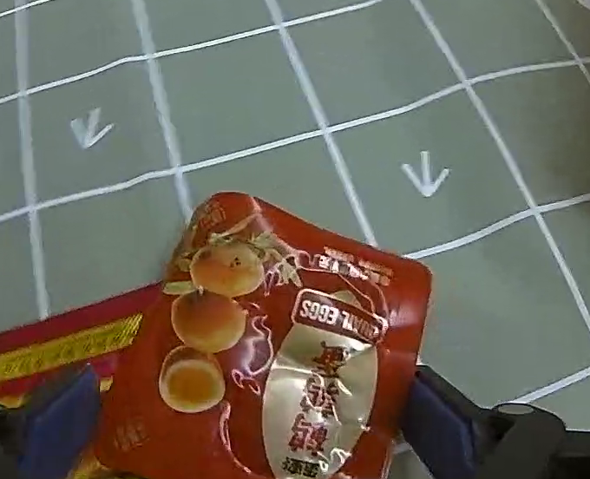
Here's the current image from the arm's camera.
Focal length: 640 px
- point (x=383, y=383) distance from lens: 147 millimetres
- point (x=224, y=72) camera depth: 217 millimetres
- camera range to the red quail-egg pouch at pixel (x=284, y=357): 149 millimetres
- point (x=474, y=364) z distance from camera: 168 millimetres
- distant one of the larger red snack bag at pixel (x=32, y=357), the green checked cloth at pixel (x=240, y=28): the green checked cloth
- distance camera to point (x=62, y=3): 238 millimetres
